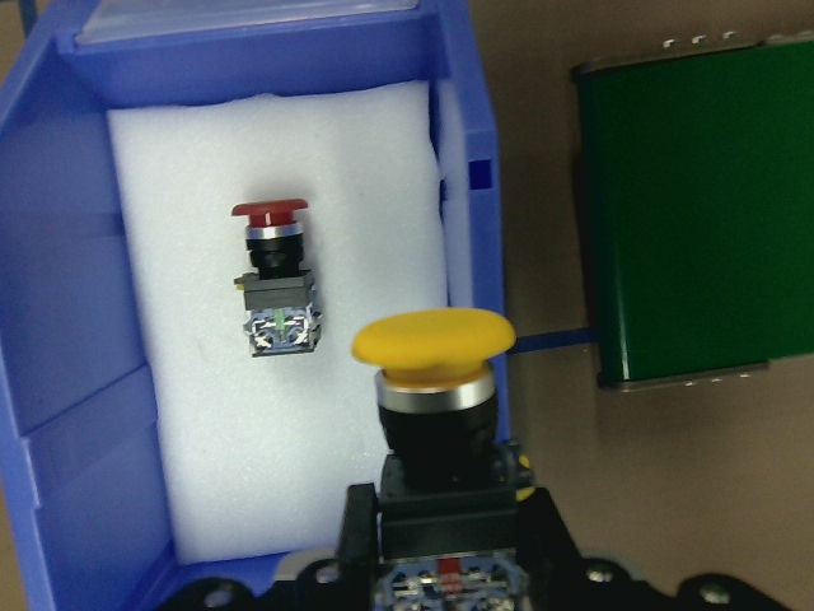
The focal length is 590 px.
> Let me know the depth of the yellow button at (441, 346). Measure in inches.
5.4 inches
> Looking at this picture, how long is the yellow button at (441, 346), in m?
0.040 meters
